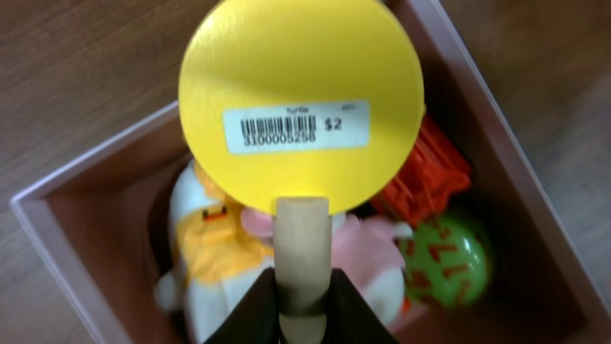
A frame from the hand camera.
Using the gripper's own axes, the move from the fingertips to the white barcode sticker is 0.4 cm right, 4.9 cm up and 0.3 cm forward.
